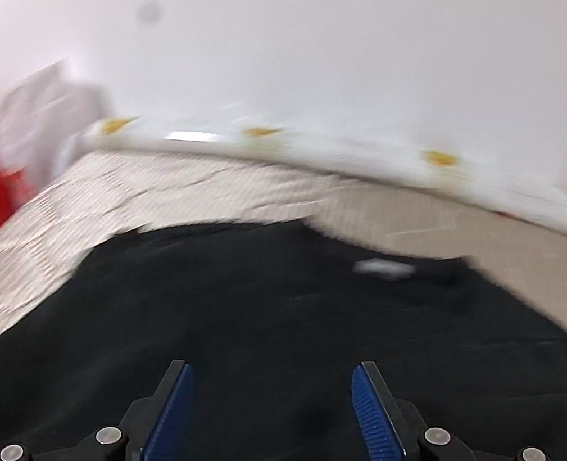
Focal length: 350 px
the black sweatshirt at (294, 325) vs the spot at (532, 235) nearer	black sweatshirt at (294, 325)
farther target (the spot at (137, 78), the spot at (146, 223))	spot at (137, 78)
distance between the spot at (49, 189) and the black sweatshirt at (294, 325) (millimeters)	384
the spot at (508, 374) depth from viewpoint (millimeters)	194
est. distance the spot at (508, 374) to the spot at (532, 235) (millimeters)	276
